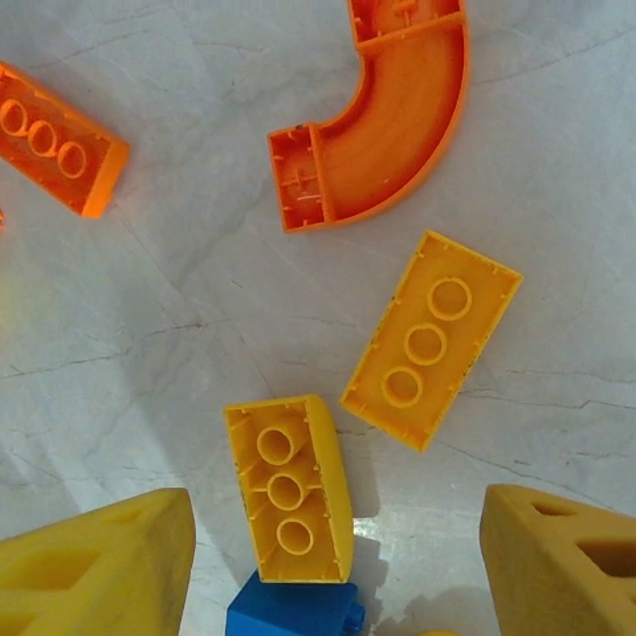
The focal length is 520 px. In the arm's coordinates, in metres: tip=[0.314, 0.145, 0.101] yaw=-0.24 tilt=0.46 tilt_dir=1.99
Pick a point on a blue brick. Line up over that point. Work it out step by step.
Blue brick: pixel (293, 612)
Spot straight below the gripper: (405, 405)
Error right in the picture ≈ -0.037 m
Error up in the picture ≈ -0.074 m
Picture right, in the arm's axes = (cos(yaw), sin(yaw)) = (cos(-0.24), sin(-0.24)) = (0.971, -0.238)
Picture up, in the arm's axes = (-sin(yaw), cos(yaw)) = (0.238, 0.971)
Move = error right · picture right + error up · picture up = -0.037 · (0.971, -0.238) + (-0.074) · (0.238, 0.971) = (-0.054, -0.063) m
Goal = tip + move = (0.314, 0.145) + (-0.054, -0.063) = (0.260, 0.082) m
Length of the move = √((-0.054)² + (-0.063)²) = 0.083 m
Lined up before the move (within 0.02 m)? 0.083 ≥ 0.02, so no
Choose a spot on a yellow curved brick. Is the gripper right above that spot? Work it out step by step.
Yellow curved brick: pixel (288, 490)
Spot straight below the gripper: (405, 405)
Error right in the picture ≈ -0.038 m
Error up in the picture ≈ -0.032 m
Picture right, in the arm's axes = (cos(yaw), sin(yaw)) = (cos(-0.24), sin(-0.24)) = (0.971, -0.238)
Picture up, in the arm's axes = (-sin(yaw), cos(yaw)) = (0.238, 0.971)
Move = error right · picture right + error up · picture up = -0.038 · (0.971, -0.238) + (-0.032) · (0.238, 0.971) = (-0.045, -0.022) m
Goal = tip + move = (0.314, 0.145) + (-0.045, -0.022) = (0.269, 0.123) m
Length of the move = √((-0.045)² + (-0.022)²) = 0.050 m
Lined up (within 0.02 m)? 0.050 ≥ 0.02, so no
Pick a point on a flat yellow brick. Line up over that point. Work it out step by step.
Flat yellow brick: pixel (429, 338)
Spot straight below the gripper: (405, 405)
Error right in the picture ≈ 0.008 m
Error up in the picture ≈ 0.022 m
Picture right, in the arm's axes = (cos(yaw), sin(yaw)) = (cos(-0.24), sin(-0.24)) = (0.971, -0.238)
Picture up, in the arm's axes = (-sin(yaw), cos(yaw)) = (0.238, 0.971)
Move = error right · picture right + error up · picture up = 0.008 · (0.971, -0.238) + 0.022 · (0.238, 0.971) = (0.013, 0.019) m
Goal = tip + move = (0.314, 0.145) + (0.013, 0.019) = (0.327, 0.164) m
Length of the move = √(0.013² + 0.019²) = 0.023 m
Lined up before the move (within 0.02 m)? 0.023 ≥ 0.02, so no
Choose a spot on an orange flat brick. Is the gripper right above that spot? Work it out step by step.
Orange flat brick: pixel (49, 133)
Spot straight below the gripper: (405, 405)
Error right in the picture ≈ -0.136 m
Error up in the picture ≈ 0.096 m
Picture right, in the arm's axes = (cos(yaw), sin(yaw)) = (cos(-0.24), sin(-0.24)) = (0.971, -0.238)
Picture up, in the arm's axes = (-sin(yaw), cos(yaw)) = (0.238, 0.971)
Move = error right · picture right + error up · picture up = -0.136 · (0.971, -0.238) + 0.096 · (0.238, 0.971) = (-0.109, 0.126) m
Goal = tip + move = (0.314, 0.145) + (-0.109, 0.126) = (0.205, 0.271) m
Length of the move = √((-0.109)² + 0.126²) = 0.167 m
Lined up (within 0.02 m)? 0.167 ≥ 0.02, so no
